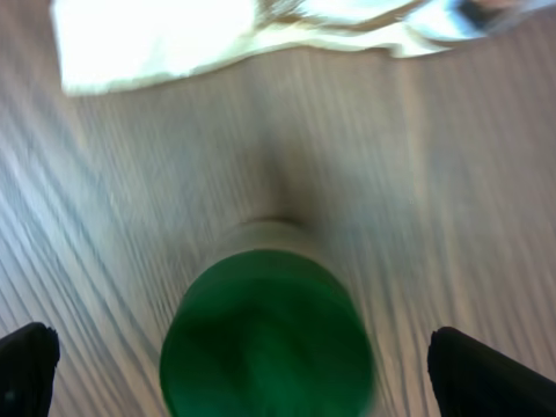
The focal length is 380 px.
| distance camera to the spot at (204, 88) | 7.2 inches |
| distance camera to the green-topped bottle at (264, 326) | 4.1 inches |
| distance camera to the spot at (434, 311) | 7.8 inches |
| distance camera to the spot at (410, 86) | 7.3 inches |
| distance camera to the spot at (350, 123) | 7.3 inches |
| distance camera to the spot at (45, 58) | 7.1 inches |
